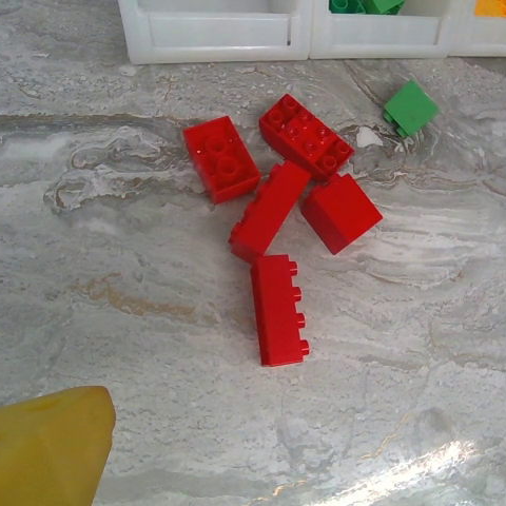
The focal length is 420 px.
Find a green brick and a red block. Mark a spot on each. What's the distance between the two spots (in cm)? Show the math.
Green brick: pixel (410, 110), depth ~ 31.6 cm
Red block: pixel (296, 134), depth ~ 28.5 cm
Gap across the image ~ 9.1 cm
Depth gap = 31.6 - 28.5 = 3.1 cm
Distance = sqrt(gap across the image**2 + depth gap**2) = sqrt(9.1**2 + 3.1**2) = 9.6 cm
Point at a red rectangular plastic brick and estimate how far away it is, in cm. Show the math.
Pixel: (275, 294)
Edge pixels: (273, 256), (286, 364)
Span in pixels = sqrt((286 - 273)**2 + (364 - 256)**2) = 109 px
True span ~ 6.2 cm
Depth = focal length * true span / span in pixels = 420 * 6.2 / 109 = 23.9 cm
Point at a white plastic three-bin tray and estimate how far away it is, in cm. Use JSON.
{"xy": [167, 31], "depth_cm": 25.3}
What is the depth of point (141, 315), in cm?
24.7
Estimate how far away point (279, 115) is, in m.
0.283
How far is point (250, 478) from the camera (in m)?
0.240
